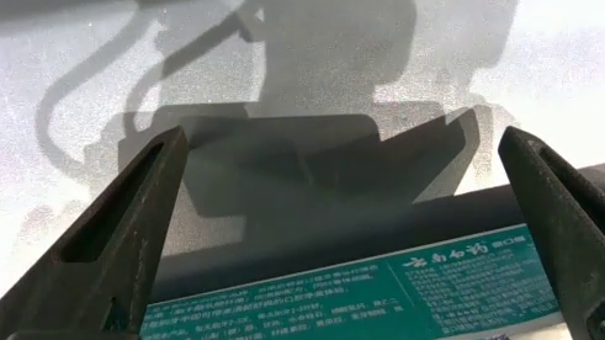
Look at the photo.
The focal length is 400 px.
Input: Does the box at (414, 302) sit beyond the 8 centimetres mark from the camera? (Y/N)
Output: Y
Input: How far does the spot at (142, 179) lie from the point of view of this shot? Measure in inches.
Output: Looks like 4.0 inches.
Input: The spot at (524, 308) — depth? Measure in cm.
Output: I'd say 10.9 centimetres.
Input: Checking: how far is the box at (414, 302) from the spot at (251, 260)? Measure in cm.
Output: ~5.5 centimetres
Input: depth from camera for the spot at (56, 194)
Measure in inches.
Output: About 5.0 inches from the camera.
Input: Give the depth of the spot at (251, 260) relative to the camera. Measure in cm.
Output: I'd say 13.9 centimetres.
